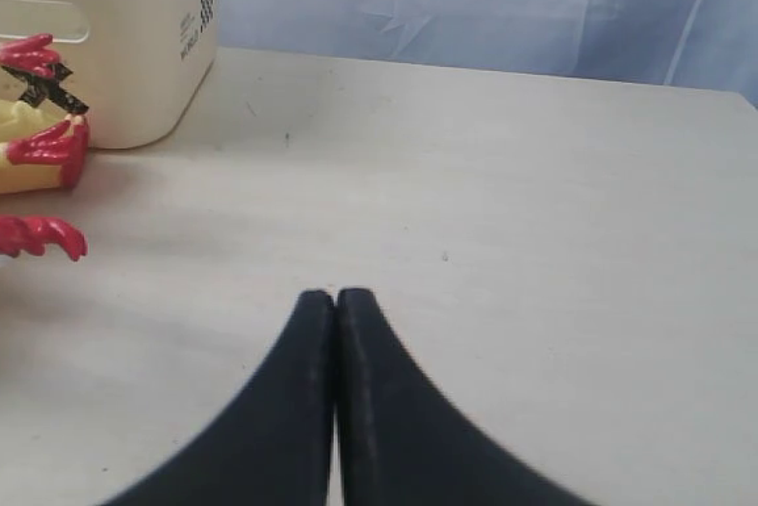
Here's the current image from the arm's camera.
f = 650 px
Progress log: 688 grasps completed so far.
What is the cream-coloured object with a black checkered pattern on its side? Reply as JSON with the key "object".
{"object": "bin"}
gripper pushed 300 millimeters where it points... still short of the red feet at (29, 233)? Reply YES or NO.
NO
Tell me the sideways distance I'd have to cover to line up with the red feet at (29, 233).
136 millimeters to the left
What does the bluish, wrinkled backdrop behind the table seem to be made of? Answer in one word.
Fabric
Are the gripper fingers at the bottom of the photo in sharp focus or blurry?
Blurry
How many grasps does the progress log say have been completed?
688 grasps
